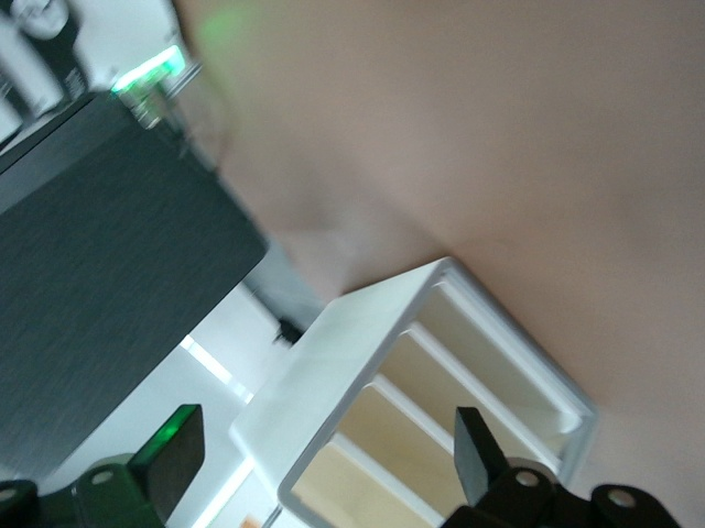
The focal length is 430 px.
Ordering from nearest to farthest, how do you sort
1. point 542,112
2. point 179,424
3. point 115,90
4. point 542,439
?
1. point 179,424
2. point 542,112
3. point 115,90
4. point 542,439

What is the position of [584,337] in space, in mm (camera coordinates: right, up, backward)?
(229, -69, -426)

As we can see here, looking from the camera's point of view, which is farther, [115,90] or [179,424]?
[115,90]

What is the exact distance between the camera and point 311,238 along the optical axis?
0.679 meters

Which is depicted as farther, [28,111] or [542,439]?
[542,439]

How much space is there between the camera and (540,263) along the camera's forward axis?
389 mm

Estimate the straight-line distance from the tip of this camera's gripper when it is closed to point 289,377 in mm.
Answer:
447

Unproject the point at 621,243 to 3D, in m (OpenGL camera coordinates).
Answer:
(0.199, 0.019, -0.318)

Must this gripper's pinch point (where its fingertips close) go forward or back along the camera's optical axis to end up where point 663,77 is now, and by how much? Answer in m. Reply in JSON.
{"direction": "forward", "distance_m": 0.061}

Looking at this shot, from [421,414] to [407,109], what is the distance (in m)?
0.290

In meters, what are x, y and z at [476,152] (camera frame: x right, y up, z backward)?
(0.097, 0.094, -0.342)

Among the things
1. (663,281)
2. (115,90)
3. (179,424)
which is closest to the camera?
(179,424)

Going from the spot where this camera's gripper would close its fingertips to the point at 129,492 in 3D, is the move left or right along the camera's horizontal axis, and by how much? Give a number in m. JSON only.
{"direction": "left", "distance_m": 0.042}

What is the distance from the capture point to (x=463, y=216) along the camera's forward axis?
0.410 metres

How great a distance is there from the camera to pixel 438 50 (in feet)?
0.973

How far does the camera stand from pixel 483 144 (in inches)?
13.10

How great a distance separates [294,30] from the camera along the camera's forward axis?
37.1 centimetres

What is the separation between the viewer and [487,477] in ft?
0.375

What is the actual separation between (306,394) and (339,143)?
276 mm

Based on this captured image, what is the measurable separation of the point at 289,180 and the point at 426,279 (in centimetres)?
25.2

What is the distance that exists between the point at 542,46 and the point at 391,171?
0.195 m

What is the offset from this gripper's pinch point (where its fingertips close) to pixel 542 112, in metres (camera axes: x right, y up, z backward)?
(0.135, 0.166, -0.118)

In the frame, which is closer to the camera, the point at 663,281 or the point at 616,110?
the point at 616,110

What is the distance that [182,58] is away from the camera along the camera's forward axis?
50.7cm

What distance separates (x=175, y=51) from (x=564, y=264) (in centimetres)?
47.8

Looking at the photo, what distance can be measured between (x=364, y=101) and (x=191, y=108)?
1.127 feet

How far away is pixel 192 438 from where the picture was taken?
14.1cm
